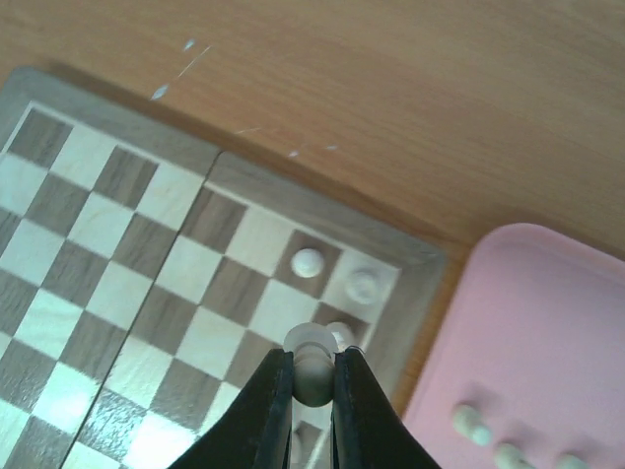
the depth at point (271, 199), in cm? Approximately 21.9 centimetres.
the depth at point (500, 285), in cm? Approximately 23.2 centimetres.
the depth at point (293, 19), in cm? Approximately 26.2 centimetres.
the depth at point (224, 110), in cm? Approximately 25.5 centimetres.
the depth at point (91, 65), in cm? Approximately 26.1 centimetres.
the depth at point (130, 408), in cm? Approximately 20.6 centimetres.
